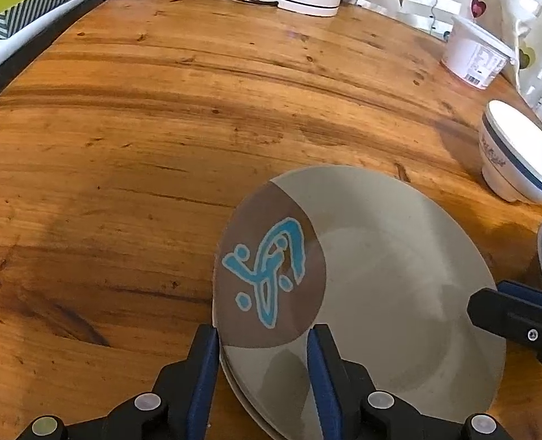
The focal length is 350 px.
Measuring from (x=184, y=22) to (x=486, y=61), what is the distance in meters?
0.427

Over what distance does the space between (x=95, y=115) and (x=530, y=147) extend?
396mm

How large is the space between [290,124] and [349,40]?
0.249 metres

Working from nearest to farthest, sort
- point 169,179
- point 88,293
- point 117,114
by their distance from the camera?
point 88,293 → point 169,179 → point 117,114

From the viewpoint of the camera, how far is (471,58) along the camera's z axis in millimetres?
424

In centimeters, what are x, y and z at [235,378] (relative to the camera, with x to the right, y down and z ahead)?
(-1.2, 5.4, 10.9)

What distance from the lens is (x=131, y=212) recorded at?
179mm

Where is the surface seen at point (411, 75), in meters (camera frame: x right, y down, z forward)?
(0.180, -0.187, 0.395)

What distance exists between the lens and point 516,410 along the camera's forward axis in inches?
6.03

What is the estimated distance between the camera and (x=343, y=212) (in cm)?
17.4

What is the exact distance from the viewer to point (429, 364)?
0.139 m

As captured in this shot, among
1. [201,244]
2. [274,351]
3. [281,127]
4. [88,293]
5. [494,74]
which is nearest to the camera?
[274,351]

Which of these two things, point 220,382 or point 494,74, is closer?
point 220,382

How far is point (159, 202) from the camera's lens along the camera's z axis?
18.8cm

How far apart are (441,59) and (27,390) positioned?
66.0 cm

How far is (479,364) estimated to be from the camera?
0.136 metres

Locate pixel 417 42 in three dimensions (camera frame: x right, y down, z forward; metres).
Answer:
(0.260, -0.320, 0.522)

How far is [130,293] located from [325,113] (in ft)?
0.690

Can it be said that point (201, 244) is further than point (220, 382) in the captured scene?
Yes

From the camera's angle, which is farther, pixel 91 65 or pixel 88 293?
pixel 91 65

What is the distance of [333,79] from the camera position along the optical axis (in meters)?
0.322

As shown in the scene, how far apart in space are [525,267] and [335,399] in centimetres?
25.3

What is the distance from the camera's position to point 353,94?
1.030 ft
